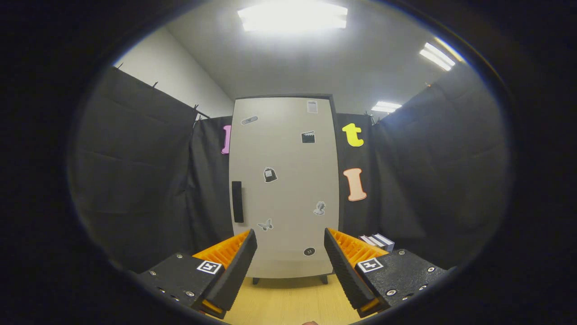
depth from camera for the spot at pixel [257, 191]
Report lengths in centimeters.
39.2 cm
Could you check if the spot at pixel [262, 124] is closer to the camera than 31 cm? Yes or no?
No
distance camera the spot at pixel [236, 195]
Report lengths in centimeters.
37.4 cm
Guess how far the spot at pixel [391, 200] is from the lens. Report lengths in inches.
39.2 in
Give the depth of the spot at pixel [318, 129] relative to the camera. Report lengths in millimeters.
434 mm
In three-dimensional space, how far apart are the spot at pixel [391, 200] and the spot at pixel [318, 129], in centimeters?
102.9 cm
